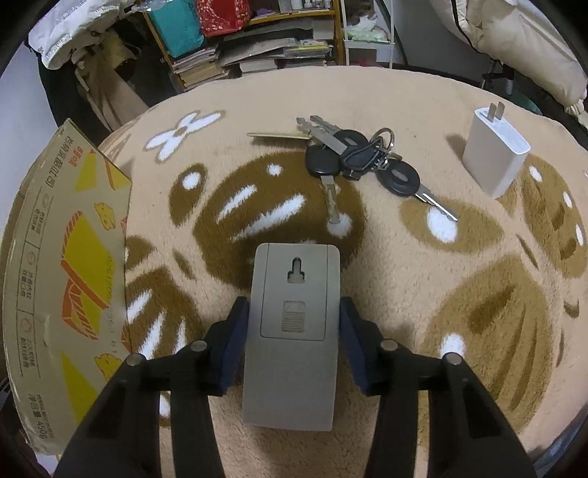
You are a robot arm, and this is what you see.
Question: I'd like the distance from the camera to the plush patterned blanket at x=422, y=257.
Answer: 12.6cm

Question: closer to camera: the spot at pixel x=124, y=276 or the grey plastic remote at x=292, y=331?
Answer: the grey plastic remote at x=292, y=331

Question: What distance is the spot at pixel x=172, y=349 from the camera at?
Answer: 12.6cm

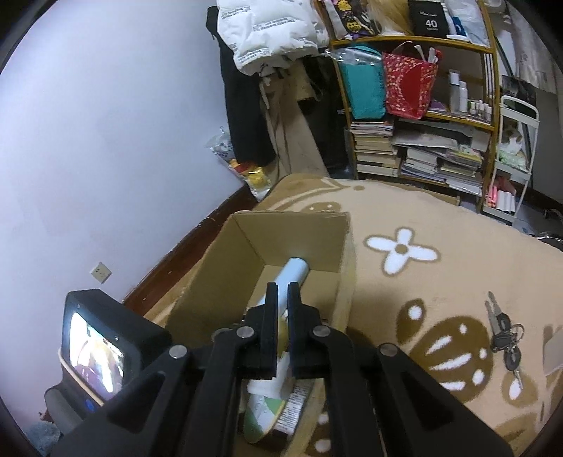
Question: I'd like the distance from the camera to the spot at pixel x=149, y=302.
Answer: 95.2cm

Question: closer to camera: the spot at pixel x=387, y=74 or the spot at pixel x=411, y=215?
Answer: the spot at pixel x=411, y=215

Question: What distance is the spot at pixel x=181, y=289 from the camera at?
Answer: 36.4cm

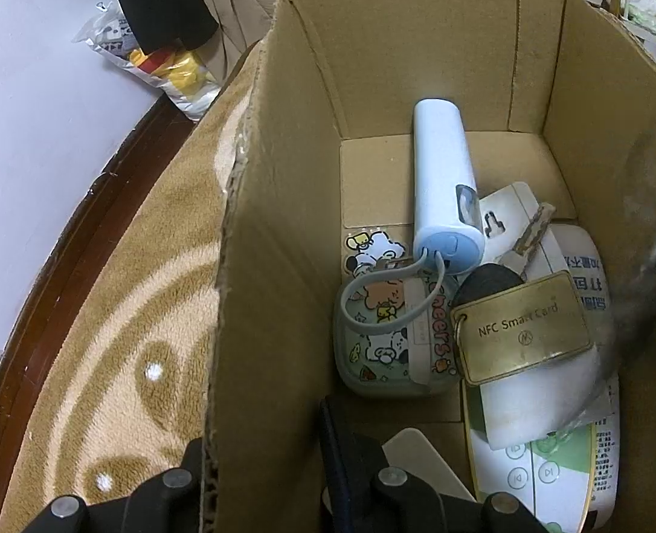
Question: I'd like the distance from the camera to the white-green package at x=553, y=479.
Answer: 10.3cm

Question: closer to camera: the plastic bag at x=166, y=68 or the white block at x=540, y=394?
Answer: the white block

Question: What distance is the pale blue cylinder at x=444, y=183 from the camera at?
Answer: 14.4cm

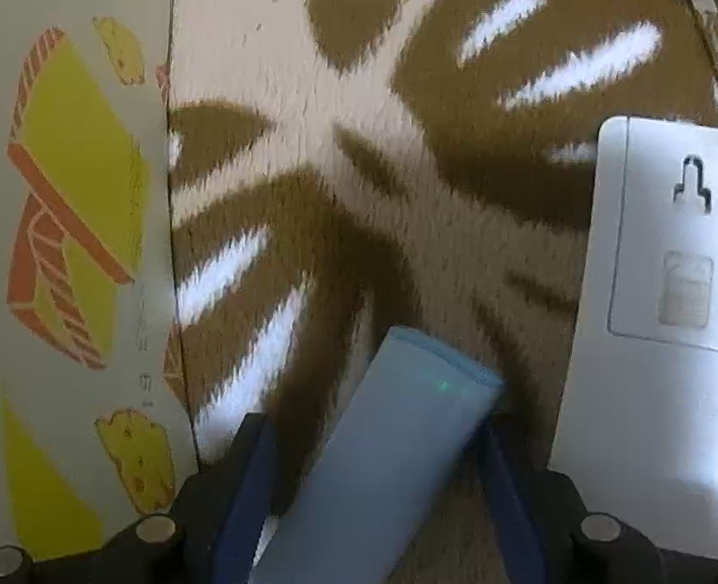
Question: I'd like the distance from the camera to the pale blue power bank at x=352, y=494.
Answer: 10.6cm

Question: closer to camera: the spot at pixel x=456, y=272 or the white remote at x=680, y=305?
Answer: the white remote at x=680, y=305

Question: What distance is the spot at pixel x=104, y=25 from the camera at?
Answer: 14.2cm

